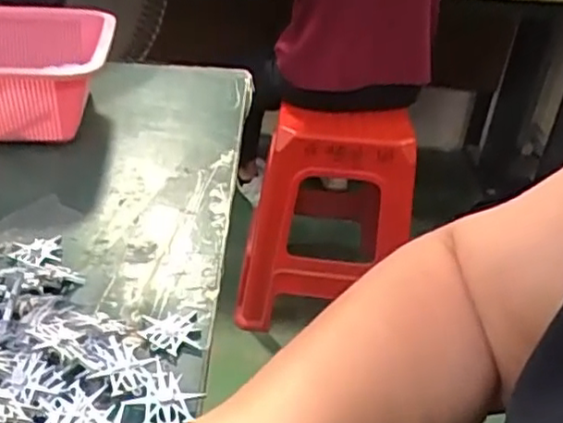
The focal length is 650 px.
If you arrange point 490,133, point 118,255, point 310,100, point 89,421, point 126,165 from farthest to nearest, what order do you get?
point 490,133 > point 310,100 > point 126,165 > point 118,255 > point 89,421

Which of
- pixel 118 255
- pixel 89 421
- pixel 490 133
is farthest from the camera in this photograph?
pixel 490 133

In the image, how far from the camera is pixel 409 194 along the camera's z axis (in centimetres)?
151.3

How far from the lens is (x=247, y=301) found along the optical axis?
1.487 meters

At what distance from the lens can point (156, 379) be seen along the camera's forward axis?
331 millimetres

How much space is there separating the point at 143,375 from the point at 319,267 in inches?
42.74

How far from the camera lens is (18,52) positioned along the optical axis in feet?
2.280

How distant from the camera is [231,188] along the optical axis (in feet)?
1.767

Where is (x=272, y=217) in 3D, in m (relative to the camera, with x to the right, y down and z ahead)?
(-0.022, 0.014, 1.428)

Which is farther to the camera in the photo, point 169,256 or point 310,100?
point 310,100

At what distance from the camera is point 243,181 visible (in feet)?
6.232

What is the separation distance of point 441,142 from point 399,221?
108.7 centimetres

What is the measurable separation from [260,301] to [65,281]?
110.2 centimetres

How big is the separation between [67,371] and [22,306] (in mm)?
68

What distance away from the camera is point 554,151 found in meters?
1.929

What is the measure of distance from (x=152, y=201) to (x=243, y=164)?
138.8 cm

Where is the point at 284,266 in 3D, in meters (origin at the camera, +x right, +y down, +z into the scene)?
(0.004, 0.120, 1.423)

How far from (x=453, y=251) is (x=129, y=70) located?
20.94 inches

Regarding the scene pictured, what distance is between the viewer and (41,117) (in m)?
0.546

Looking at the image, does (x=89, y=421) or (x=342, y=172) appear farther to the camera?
(x=342, y=172)

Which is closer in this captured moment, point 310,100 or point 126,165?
point 126,165

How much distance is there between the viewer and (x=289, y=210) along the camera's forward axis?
144.8 cm

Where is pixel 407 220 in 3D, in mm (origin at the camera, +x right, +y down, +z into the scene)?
(291, 22, 1564)
